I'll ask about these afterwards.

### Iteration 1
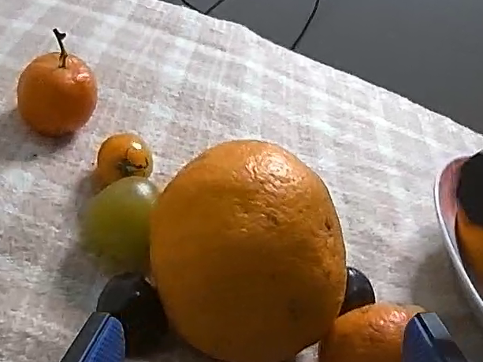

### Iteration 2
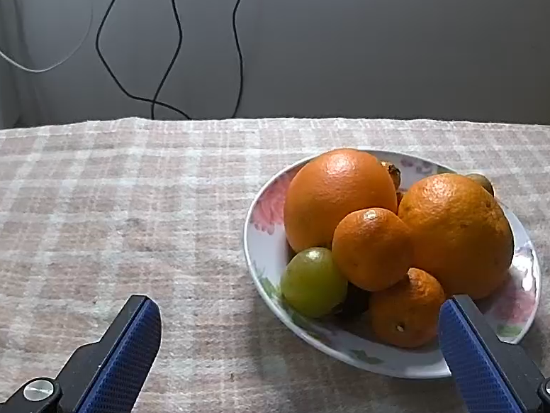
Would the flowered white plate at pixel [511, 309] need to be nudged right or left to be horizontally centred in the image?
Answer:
left
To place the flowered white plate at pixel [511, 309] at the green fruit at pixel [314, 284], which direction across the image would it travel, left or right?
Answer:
left
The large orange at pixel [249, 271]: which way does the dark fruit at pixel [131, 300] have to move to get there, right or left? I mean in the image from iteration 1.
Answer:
right
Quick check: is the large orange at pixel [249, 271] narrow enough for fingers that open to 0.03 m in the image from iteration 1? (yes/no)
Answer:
no
